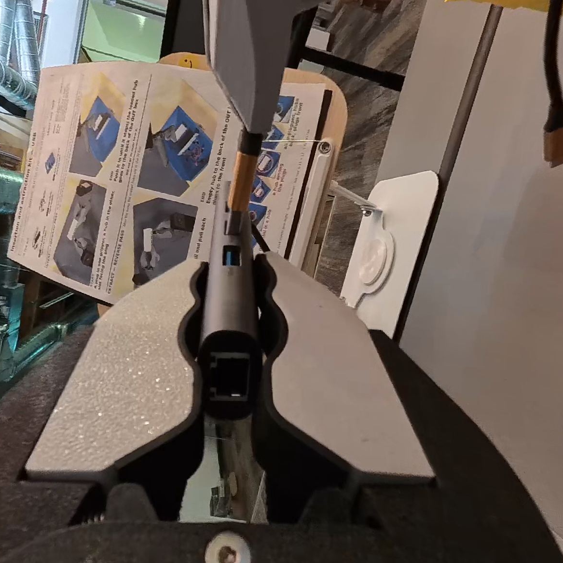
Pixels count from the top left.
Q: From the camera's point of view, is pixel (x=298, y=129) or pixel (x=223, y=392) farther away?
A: Pixel (x=298, y=129)
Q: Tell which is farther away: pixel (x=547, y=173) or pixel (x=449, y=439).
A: Pixel (x=547, y=173)
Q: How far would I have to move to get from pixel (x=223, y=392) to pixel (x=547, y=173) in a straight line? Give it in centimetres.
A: About 33.0 centimeters
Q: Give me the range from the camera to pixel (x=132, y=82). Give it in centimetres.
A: About 43.3 centimeters
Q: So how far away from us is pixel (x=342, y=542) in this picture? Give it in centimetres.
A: About 5.2 centimeters
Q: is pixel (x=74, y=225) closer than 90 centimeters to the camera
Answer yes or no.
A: Yes
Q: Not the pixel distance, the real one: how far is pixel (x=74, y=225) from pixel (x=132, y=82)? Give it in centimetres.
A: About 18.6 centimeters
